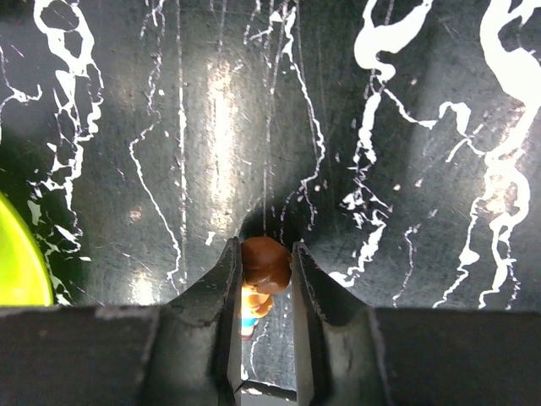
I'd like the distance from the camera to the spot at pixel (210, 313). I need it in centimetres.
7.3 centimeters
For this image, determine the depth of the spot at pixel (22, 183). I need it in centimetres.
16.9 centimeters
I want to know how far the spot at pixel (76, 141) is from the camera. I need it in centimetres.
15.3 centimeters
